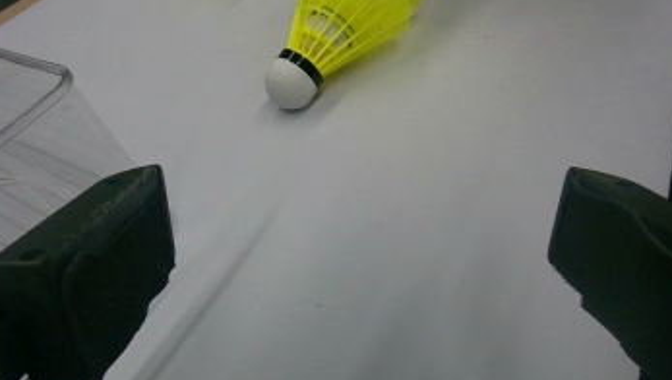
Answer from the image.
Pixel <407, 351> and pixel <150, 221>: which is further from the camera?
Pixel <407, 351>.
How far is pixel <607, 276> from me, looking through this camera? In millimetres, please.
Approx. 76 mm.
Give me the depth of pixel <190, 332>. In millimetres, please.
Approx. 155 mm.
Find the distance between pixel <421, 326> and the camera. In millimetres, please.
Approx. 141 mm.
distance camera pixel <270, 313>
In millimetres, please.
Approx. 154 mm.
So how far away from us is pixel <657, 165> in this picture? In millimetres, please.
Approx. 165 mm.
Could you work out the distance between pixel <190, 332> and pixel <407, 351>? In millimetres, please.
Approx. 80 mm.
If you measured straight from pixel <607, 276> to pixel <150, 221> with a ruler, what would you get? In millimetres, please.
Approx. 87 mm.
